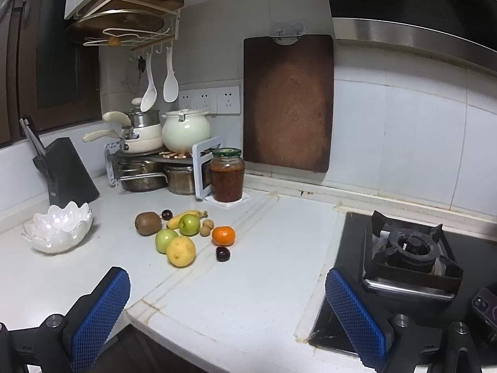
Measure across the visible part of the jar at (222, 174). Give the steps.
Physical size ≈ 9.4 cm
Opposite edges: (210, 174), (244, 174)
Size in pixels = 244 − 210 = 34 px
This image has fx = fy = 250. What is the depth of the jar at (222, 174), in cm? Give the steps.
Depth = focal length × physical size / size in pixels = 250 × 9.4 / 34 = 69.1 cm
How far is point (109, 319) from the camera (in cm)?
8.3
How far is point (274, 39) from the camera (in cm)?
59.3
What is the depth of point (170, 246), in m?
0.430
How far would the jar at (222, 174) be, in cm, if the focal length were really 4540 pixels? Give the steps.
Depth = focal length × physical size / size in pixels = 4540 × 9.4 / 34 = 1255.2 cm
